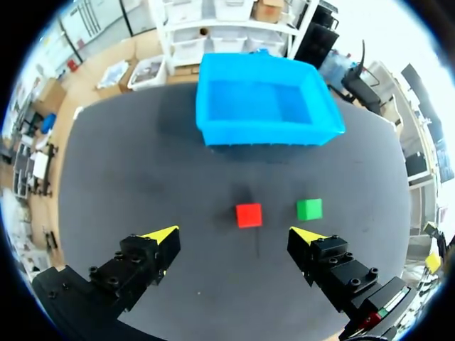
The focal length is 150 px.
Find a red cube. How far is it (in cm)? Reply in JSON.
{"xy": [249, 213], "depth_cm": 19.0}
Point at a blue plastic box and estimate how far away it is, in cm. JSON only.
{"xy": [257, 97], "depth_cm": 26.6}
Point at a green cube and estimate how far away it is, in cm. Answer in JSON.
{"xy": [308, 209], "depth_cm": 19.9}
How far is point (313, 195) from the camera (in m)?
0.234
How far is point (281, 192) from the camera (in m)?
0.230
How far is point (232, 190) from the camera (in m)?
0.225
